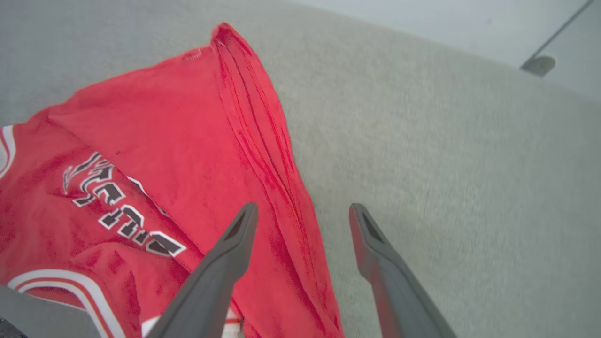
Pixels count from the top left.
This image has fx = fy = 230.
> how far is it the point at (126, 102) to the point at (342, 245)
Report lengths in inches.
~9 in
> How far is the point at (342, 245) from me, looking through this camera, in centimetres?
~19 cm
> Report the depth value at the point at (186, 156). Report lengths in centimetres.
~19 cm
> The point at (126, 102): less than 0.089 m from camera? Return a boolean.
false
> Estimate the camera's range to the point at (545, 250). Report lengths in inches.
~7 in
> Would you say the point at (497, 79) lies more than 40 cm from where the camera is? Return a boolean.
false
